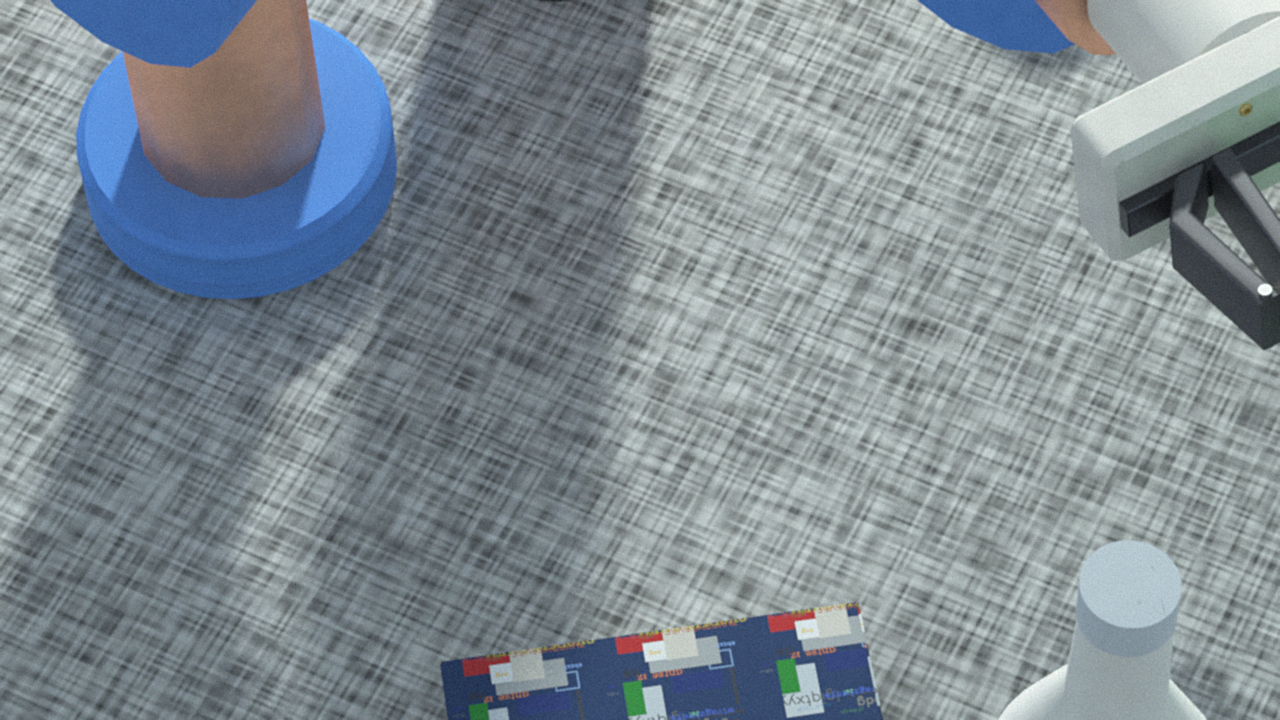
What distance separates the point at (x=281, y=537) from the camera? (in cm) Tell me briefly.
Maybe 158 cm.
Quick one: depth of the point at (x=32, y=417)? (in cm) Tell me briefly.
Looks like 162 cm.
Estimate how far the point at (x=936, y=23) lies from the point at (x=281, y=537) in the physical scene. (in cm) Tell me briefly.
Estimated: 36 cm.
